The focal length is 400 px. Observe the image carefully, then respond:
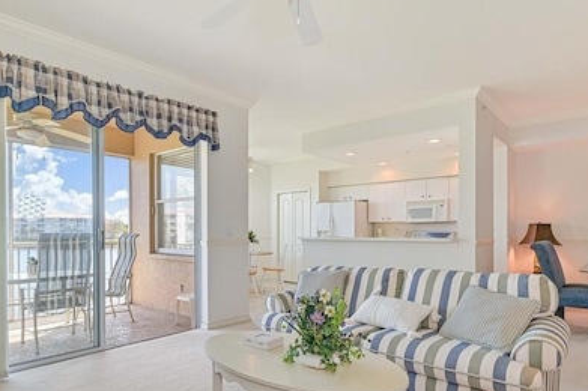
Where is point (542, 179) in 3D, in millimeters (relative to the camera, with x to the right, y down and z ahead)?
(3763, -196, 6577)

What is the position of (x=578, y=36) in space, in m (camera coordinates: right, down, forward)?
(2.26, -1.25, 3.60)

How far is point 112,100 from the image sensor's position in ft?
12.0

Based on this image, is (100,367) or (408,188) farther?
(408,188)

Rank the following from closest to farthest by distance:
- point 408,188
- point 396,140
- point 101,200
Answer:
point 101,200 → point 396,140 → point 408,188

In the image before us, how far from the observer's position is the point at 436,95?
495 cm

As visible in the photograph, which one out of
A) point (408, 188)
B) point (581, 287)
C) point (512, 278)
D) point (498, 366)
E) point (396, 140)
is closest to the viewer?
point (498, 366)

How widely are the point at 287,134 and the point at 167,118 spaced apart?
115 inches

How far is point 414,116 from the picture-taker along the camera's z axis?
17.4ft

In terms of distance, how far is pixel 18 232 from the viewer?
3.25m

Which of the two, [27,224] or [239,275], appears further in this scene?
[239,275]

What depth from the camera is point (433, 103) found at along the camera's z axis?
5100mm

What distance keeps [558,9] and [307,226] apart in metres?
6.01

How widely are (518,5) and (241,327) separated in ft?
12.8

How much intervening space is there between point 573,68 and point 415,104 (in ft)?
5.05

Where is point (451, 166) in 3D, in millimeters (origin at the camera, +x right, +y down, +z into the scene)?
(2697, -462, 7339)

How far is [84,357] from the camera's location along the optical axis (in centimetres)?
343

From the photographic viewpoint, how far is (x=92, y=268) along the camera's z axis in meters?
3.65

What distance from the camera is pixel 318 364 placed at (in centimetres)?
199

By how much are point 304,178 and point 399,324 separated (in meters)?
6.12

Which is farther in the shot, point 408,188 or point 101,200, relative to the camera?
point 408,188

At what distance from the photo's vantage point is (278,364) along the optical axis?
203cm

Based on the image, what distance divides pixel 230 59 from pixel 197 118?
859 mm
